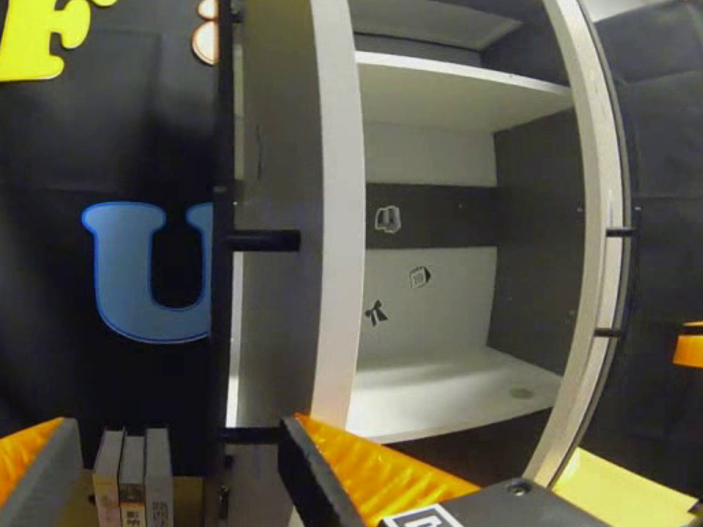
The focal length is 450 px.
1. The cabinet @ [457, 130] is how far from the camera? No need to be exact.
77 cm
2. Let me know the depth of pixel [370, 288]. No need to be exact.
74 cm
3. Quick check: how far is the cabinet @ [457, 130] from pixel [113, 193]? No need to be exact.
66 cm
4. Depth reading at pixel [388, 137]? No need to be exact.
73 cm
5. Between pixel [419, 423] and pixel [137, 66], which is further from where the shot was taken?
Pixel [137, 66]
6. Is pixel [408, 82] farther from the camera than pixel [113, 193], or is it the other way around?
Pixel [113, 193]
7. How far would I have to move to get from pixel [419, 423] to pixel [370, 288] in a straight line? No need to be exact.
30 cm
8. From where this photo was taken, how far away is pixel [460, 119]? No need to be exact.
69 cm
